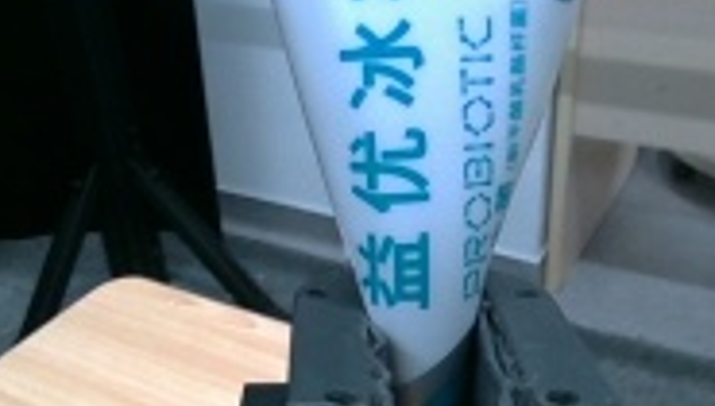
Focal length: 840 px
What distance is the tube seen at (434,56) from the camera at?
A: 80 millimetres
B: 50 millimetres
A: 80 millimetres
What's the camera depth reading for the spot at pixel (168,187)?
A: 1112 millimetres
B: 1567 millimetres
B: 1567 millimetres
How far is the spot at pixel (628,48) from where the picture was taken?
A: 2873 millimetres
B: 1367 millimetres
B: 1367 millimetres
